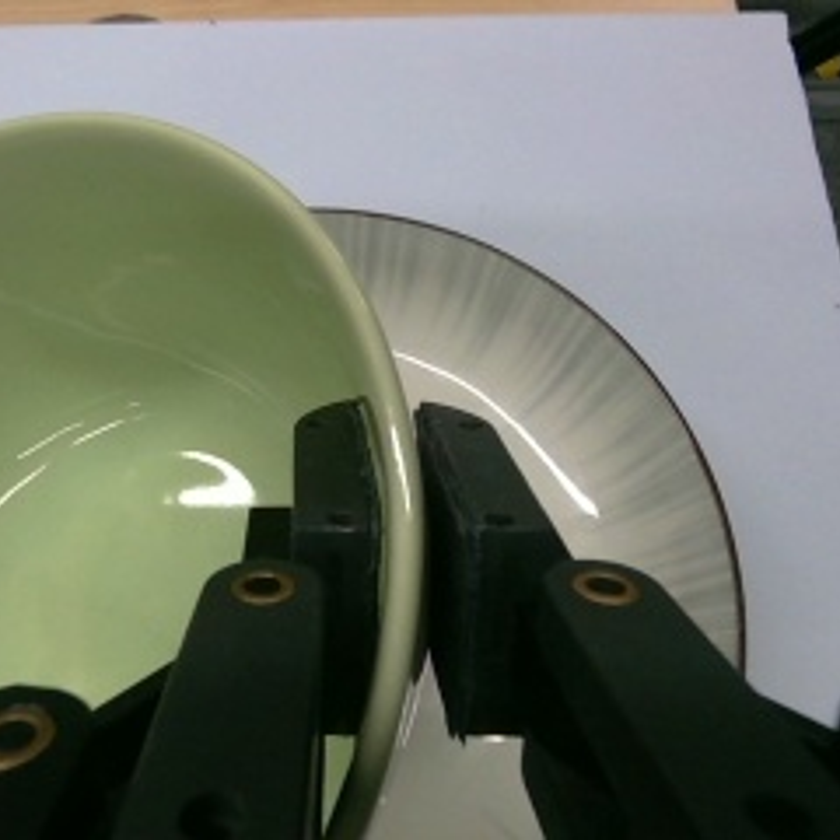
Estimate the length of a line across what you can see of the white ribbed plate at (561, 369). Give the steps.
True span ≈ 11.8 cm
Opposite edges: (342, 211), (737, 572)
Apparent span = √((737 - 342)² + (572 - 211)²) = 535 px
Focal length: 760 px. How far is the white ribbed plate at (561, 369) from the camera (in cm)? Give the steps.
Distance = focal length × true span / apparent span = 760 × 11.8 / 535 = 16.8 cm
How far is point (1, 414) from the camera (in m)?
0.127
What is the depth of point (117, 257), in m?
0.107
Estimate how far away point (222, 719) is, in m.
0.053
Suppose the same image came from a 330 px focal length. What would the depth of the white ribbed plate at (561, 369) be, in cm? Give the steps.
Distance = focal length × true span / apparent span = 330 × 11.8 / 535 = 7.3 cm
